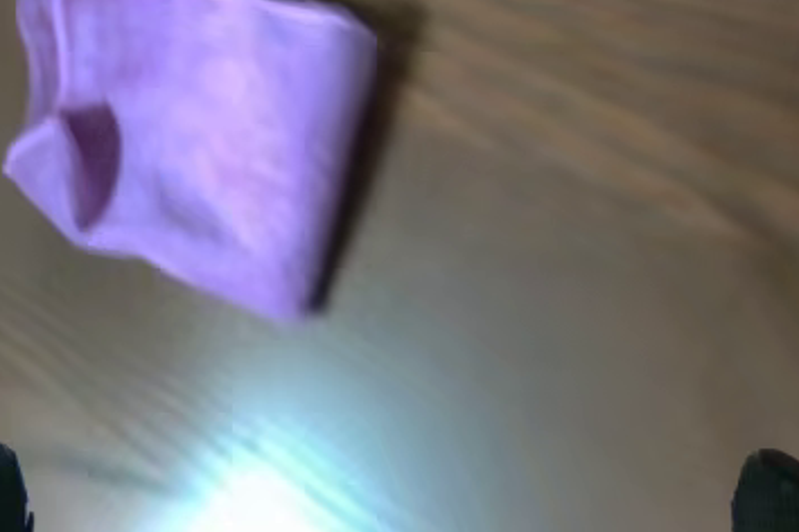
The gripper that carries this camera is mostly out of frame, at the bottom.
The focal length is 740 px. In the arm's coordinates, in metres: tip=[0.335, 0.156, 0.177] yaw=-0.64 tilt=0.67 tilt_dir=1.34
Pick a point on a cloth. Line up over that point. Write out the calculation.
Cloth: pixel (179, 152)
Spot straight below the gripper: (522, 418)
Offset right in the picture: about -0.134 m
Offset up in the picture: about 0.106 m
Picture right, in the arm's axes = (cos(yaw), sin(yaw)) = (cos(-0.64), sin(-0.64)) = (0.802, -0.597)
Picture up, in the arm's axes = (-sin(yaw), cos(yaw)) = (0.597, 0.802)
Move = offset right * picture right + offset up * picture up = -0.134 * (0.802, -0.597) + 0.106 * (0.597, 0.802) = (-0.044, 0.165) m
Target = tip + move = (0.335, 0.156) + (-0.044, 0.165) = (0.291, 0.321) m
Length of the move = sqrt((-0.044)^2 + 0.165^2) = 0.171 m
Lined up before the move (within 0.02 m)? 0.171 >= 0.02, so no
